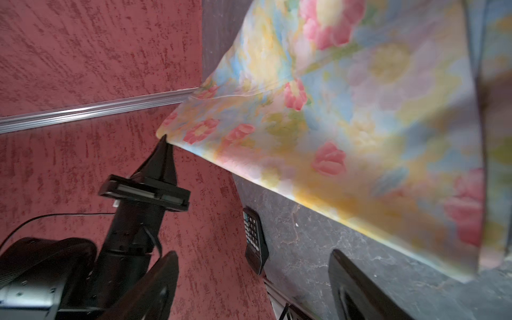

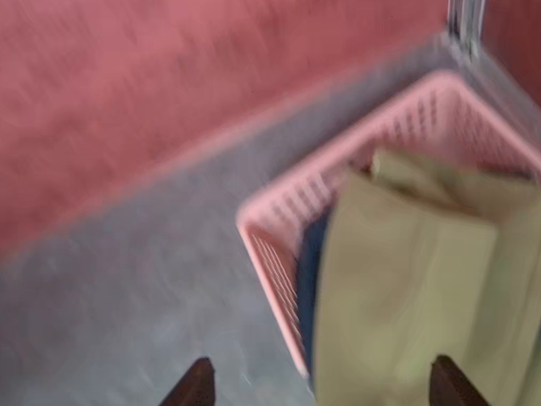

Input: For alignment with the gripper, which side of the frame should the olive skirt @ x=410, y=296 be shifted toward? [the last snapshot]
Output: left
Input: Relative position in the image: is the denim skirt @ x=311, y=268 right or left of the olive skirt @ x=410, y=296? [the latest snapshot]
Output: left
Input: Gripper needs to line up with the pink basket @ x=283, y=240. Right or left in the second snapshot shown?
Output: left
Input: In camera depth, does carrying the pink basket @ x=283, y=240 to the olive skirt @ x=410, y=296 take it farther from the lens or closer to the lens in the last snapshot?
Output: closer
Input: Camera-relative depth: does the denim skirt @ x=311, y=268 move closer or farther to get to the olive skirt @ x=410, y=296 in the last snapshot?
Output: closer
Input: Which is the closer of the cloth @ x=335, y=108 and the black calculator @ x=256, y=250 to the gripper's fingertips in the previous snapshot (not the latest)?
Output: cloth
